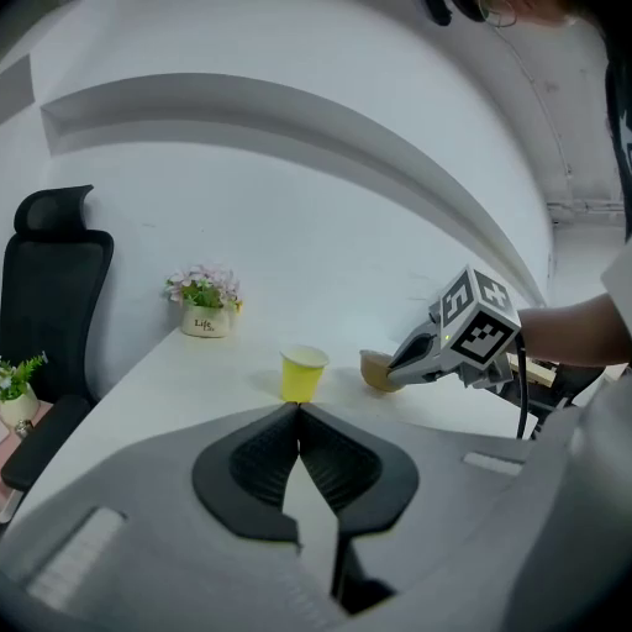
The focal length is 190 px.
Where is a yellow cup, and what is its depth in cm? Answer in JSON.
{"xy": [303, 373], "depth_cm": 24.9}
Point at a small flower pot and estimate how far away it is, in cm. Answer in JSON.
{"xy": [205, 303], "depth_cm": 43.3}
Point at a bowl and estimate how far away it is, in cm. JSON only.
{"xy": [377, 370], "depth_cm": 29.5}
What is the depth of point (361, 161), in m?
0.581
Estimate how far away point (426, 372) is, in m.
0.208
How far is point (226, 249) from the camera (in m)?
0.528
